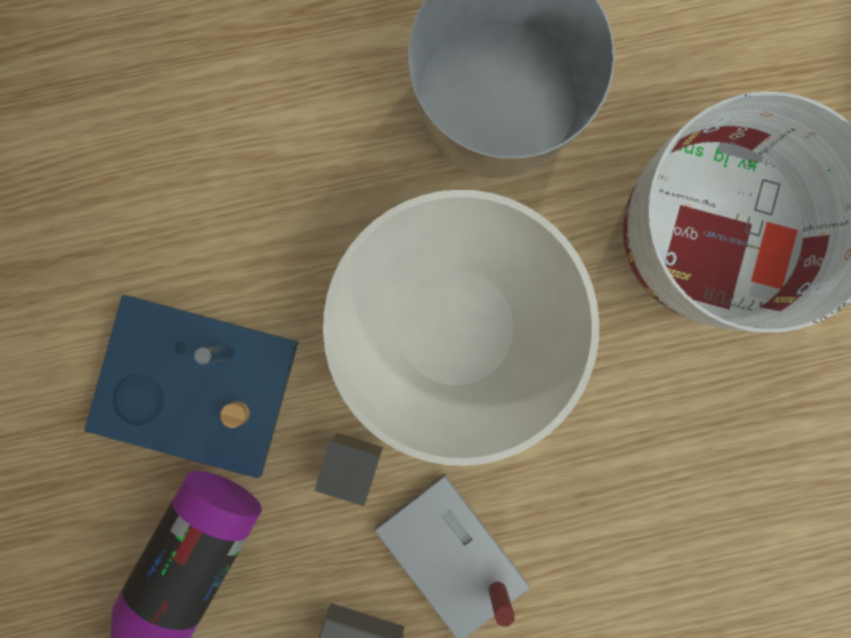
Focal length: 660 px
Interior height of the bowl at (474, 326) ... 0.06 metres
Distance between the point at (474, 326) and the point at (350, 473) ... 0.11 metres
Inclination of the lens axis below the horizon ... 89°
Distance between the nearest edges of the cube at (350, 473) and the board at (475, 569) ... 0.02 metres
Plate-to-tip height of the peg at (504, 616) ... 0.03 metres
